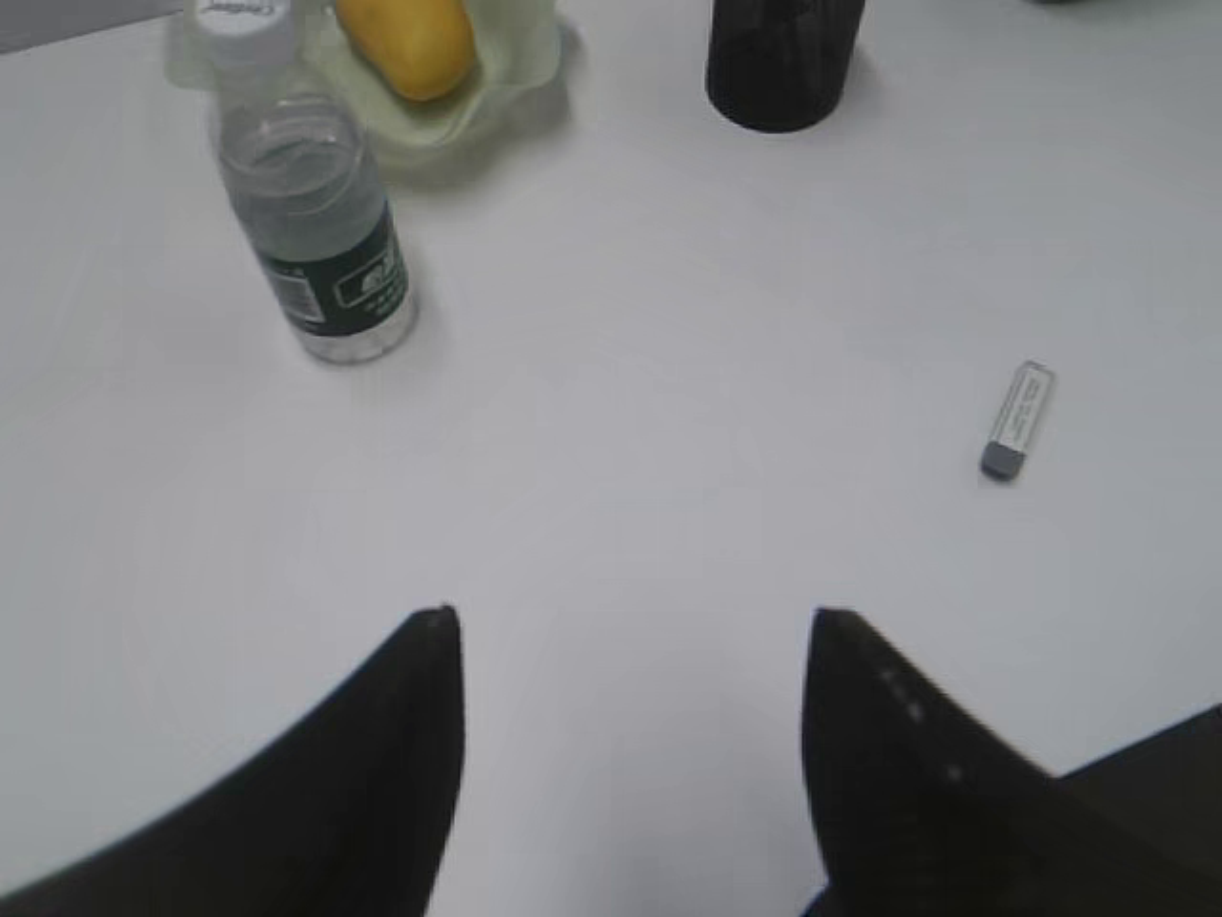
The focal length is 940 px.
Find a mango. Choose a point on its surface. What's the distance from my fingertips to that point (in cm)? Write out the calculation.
Where the fingertips would meet: at (628, 675), depth ≈ 12.0 cm
Mango: at (405, 42), depth ≈ 48.5 cm
Forward = object depth - fingertip depth = 48.5 - 12.0 = 36.5 cm
Right of the fingertips ≈ -10.8 cm
Down from the fingertips ≈ -22.9 cm
Distance = sqrt(forward^2 + right^2 + down^2) = sqrt(36.5^2 + (-10.8)^2 + (-22.9)^2) = 44.4 cm
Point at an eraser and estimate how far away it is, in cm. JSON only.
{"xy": [1018, 417], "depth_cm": 41.4}
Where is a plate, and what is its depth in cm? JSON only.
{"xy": [501, 94], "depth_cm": 47.5}
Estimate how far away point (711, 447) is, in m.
0.417
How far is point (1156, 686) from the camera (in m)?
0.367
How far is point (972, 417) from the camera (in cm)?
42.5
